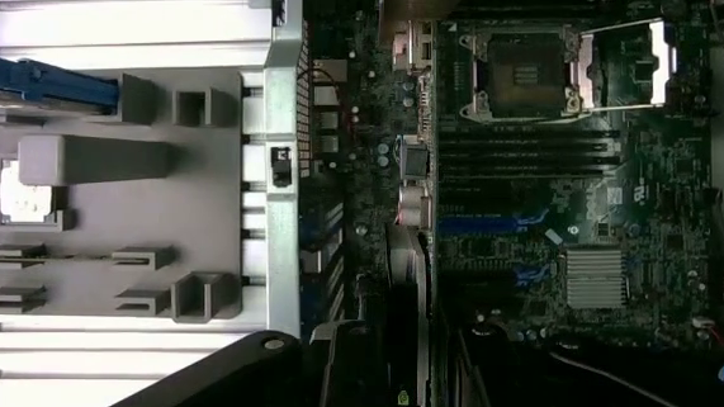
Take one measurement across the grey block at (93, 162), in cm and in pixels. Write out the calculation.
Physical span ≈ 2.7 cm
Opposite edges: (92, 182), (95, 138)
Apparent span = √((95 - 92)² + (182 - 138)²) = 44 px
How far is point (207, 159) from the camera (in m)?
0.41
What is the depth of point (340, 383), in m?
0.09
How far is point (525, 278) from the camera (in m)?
0.39
